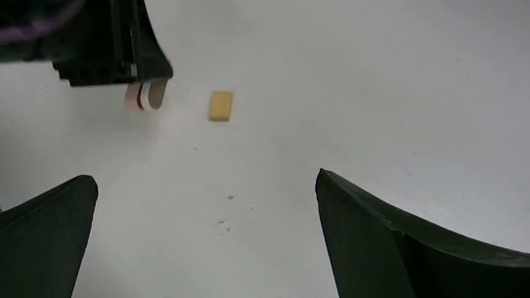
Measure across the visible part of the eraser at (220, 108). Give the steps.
Real size ≈ 3.6 cm
Edges: (219, 122), (222, 90)
Size in pixels = √((222 - 219)² + (122 - 90)²) = 32 px
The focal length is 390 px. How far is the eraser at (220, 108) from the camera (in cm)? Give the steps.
Distance = focal length × real size / size in pixels = 390 × 3.6 / 32 = 43.9 cm
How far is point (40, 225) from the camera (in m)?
0.104
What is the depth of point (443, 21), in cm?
43.2
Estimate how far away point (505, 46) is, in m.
0.406
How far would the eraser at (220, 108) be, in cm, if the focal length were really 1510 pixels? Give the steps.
Distance = focal length × real size / size in pixels = 1510 × 3.6 / 32 = 169.9 cm
